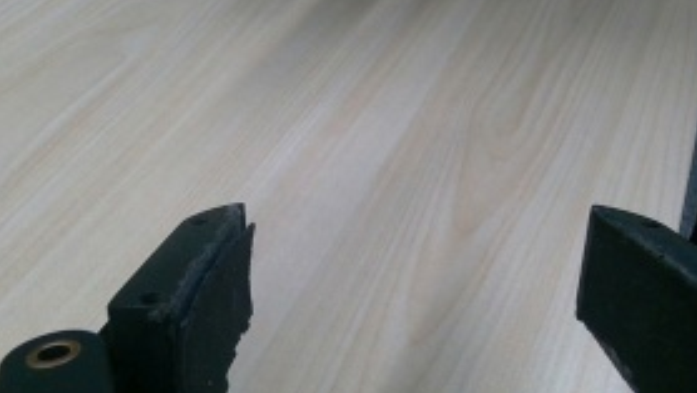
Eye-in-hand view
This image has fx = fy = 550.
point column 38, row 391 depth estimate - 0.061m
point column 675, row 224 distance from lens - 0.190m
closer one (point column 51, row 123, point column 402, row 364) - Point column 402, row 364
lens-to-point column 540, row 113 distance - 0.221m
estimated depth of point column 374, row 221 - 0.190m
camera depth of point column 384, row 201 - 0.196m
